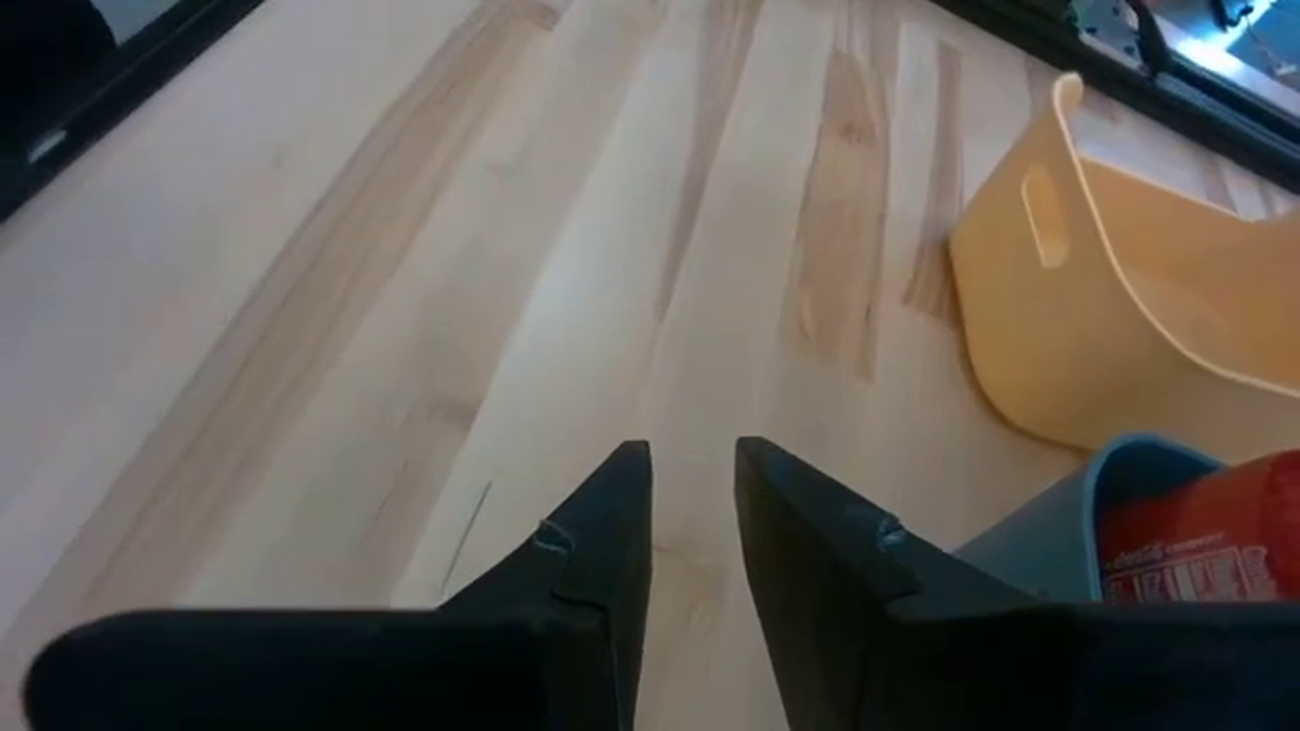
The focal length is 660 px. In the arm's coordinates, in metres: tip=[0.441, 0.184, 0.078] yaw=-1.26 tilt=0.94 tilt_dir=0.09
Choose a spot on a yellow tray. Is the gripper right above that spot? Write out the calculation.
Yellow tray: at (1067, 317)
Spot straight below the gripper: (591, 593)
Error right in the image: about 0.149 m
Error up in the image: about 0.088 m
Image right, in the arm's axes = (cos(yaw), sin(yaw)) = (cos(-1.26), sin(-1.26)) = (0.306, -0.952)
Image up, in the arm's axes = (-sin(yaw), cos(yaw)) = (0.952, 0.306)
Move = error right * image right + error up * image up = 0.149 * (0.306, -0.952) + 0.088 * (0.952, 0.306) = (0.129, -0.115) m
Goal = tip + move = (0.441, 0.184) + (0.129, -0.115) = (0.570, 0.069) m
Distance to move = sqrt(0.129^2 + (-0.115)^2) = 0.173 m
Lined up (within 0.02 m)? 0.173 >= 0.02, so no
